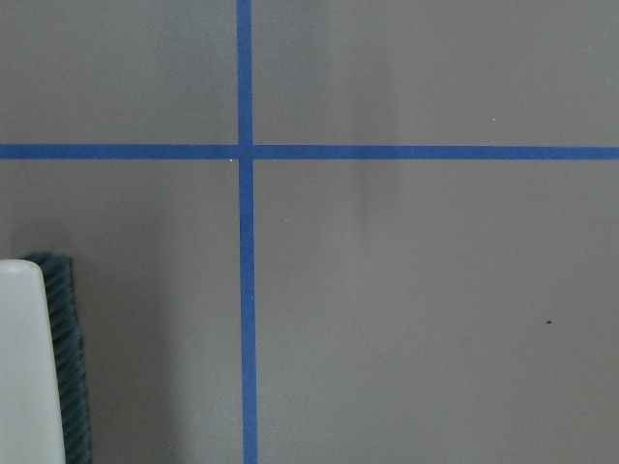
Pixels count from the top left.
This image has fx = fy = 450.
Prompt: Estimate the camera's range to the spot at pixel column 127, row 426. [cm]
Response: about 30.3 cm

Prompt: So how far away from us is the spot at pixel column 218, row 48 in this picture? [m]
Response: about 0.308 m

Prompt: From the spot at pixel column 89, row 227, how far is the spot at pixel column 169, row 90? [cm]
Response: about 10.7 cm

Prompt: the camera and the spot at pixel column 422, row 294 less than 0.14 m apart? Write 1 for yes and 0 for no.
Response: 0

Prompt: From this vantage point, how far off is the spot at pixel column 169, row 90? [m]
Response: about 0.304 m

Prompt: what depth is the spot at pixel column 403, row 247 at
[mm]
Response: about 328 mm

